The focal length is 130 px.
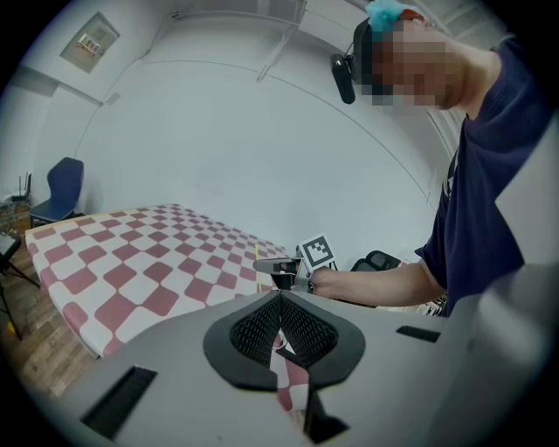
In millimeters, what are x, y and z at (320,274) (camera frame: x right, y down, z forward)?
(85, 106, 261)

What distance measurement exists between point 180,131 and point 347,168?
1.471 metres

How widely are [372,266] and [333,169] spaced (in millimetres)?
969

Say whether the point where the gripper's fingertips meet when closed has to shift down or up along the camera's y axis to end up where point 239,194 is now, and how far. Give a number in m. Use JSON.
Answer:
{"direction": "up", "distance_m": 0.288}

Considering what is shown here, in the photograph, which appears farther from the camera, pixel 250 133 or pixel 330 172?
pixel 330 172

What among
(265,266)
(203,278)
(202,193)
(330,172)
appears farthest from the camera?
(330,172)

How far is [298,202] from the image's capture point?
41.62 inches

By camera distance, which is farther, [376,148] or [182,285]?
[376,148]

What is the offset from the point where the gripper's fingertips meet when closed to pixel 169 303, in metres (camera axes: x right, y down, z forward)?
(-0.271, 0.136, 0.123)

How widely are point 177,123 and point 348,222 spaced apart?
176.1 cm

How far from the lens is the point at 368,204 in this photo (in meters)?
1.155

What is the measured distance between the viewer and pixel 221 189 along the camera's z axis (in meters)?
0.953

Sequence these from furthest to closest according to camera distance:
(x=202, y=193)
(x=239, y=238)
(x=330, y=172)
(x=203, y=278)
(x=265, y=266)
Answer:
(x=330, y=172) → (x=202, y=193) → (x=239, y=238) → (x=203, y=278) → (x=265, y=266)

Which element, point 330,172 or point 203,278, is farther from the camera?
point 330,172

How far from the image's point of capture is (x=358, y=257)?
125.3 cm

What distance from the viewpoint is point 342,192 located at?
1.094m

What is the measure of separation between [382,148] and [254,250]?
5.165ft

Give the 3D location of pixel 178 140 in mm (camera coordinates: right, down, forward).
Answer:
(-825, -684, 812)

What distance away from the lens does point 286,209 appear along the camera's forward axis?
1057mm

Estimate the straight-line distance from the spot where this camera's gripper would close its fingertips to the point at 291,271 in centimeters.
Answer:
18.0

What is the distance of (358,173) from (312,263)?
120.1 centimetres

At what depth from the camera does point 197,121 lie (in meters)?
0.805

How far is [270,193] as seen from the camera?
1.013 meters

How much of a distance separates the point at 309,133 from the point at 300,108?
0.241 meters

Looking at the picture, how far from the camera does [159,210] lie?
2.121 feet

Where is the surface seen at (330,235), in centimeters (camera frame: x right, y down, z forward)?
(46.6, 9.9, 115.8)

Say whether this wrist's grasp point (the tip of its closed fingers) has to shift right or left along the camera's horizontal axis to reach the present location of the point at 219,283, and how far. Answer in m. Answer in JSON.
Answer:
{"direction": "left", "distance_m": 0.206}
